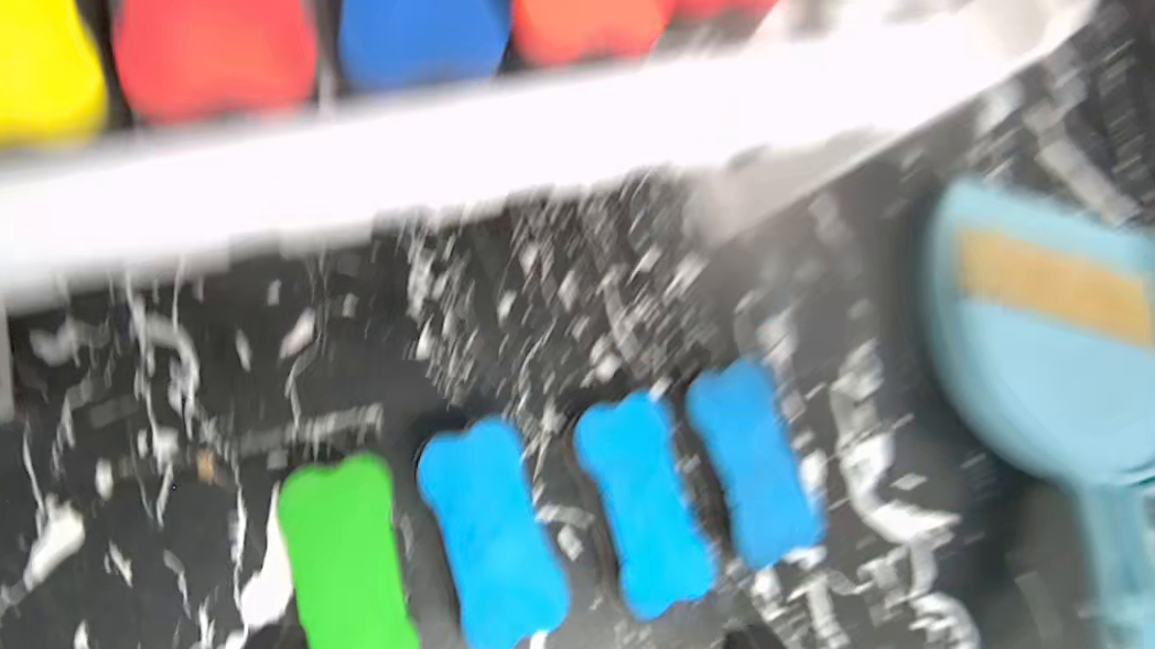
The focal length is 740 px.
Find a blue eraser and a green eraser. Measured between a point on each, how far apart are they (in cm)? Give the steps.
Blue eraser: at (473, 479), depth ≈ 26.4 cm
Green eraser: at (334, 503), depth ≈ 25.0 cm
Gap in the image plane ≈ 4.6 cm
Depth gap = 26.4 - 25.0 = 1.4 cm
Total distance = √(gap in the image plane² + depth gap²) = √(4.6² + 1.4²) = 4.8 cm
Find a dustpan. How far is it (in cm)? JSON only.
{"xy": [1105, 415], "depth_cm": 33.6}
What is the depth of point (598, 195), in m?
0.323
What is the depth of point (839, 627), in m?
0.300
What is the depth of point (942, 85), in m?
0.195
